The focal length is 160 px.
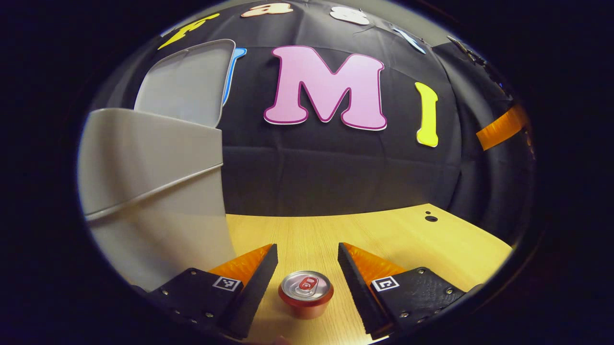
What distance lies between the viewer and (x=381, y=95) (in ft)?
1.230

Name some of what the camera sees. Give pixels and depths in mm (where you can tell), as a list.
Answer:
- grey plastic garbage bin (153, 191)
- light wooden desktop (383, 239): 350 mm

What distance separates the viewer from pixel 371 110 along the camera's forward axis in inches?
15.20

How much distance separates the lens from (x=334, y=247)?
1.102 ft

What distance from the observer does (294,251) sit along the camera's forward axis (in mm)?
318

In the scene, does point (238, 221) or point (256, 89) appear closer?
point (256, 89)

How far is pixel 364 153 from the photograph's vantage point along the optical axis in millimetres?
433

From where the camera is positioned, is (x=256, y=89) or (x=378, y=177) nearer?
(x=256, y=89)

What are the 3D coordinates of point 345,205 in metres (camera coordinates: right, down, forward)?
(0.133, 0.116, 0.496)

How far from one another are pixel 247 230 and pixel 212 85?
406mm

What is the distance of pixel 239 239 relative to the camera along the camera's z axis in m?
0.346

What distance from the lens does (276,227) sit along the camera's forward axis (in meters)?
0.423

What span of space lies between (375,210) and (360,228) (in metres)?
0.139

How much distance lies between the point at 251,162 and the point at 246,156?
22 mm

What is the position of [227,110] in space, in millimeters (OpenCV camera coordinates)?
(-222, -208, 354)

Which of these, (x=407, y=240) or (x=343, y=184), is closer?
(x=407, y=240)

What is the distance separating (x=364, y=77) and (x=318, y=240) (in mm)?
552

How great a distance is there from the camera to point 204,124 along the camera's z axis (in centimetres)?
16.9
